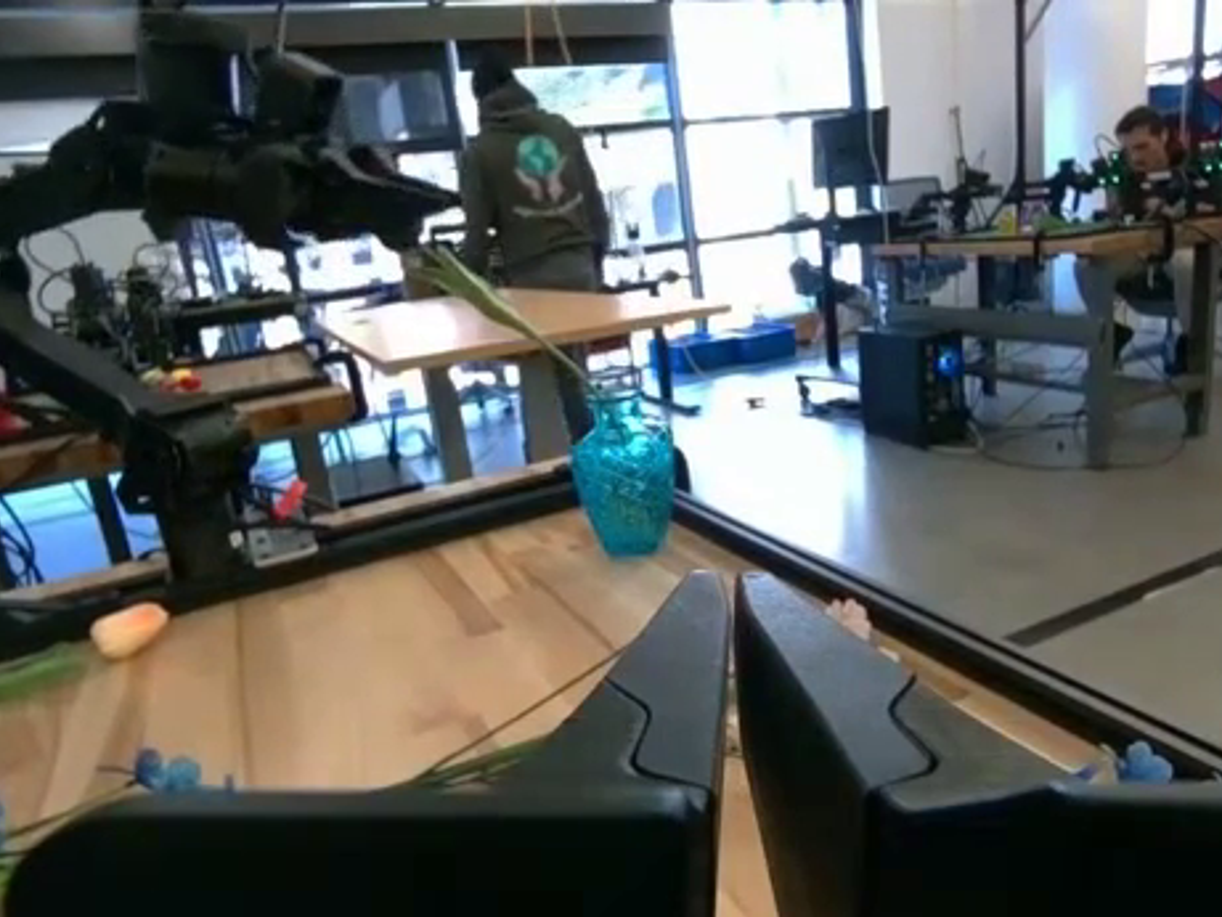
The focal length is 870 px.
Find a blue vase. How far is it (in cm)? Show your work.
Pixel: (624, 454)
Edge pixels: (622, 396), (622, 555)
Size in the image = 555 − 396 = 159 px
Physical size ≈ 12.3 cm
Depth = focal length × physical size / size in the image = 870 × 12.3 / 159 = 67.3 cm
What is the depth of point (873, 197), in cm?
411.8
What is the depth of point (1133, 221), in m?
3.12
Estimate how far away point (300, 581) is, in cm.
72.0
